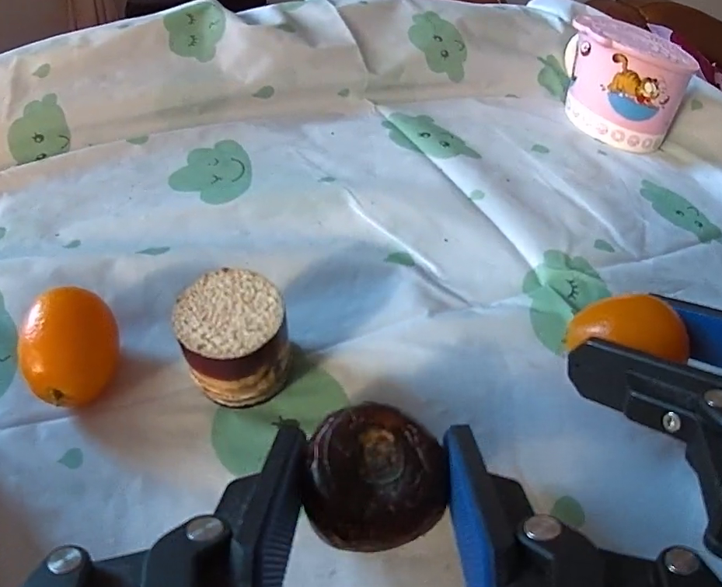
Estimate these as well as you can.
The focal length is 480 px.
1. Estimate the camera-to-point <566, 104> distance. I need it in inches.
13.3
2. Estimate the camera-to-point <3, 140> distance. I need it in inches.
9.0
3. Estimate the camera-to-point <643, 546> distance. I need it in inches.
4.4
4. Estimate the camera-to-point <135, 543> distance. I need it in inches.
4.2
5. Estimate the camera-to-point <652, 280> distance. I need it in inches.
7.8
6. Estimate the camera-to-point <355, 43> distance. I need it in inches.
11.8
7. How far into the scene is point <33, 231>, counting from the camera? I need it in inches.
7.7
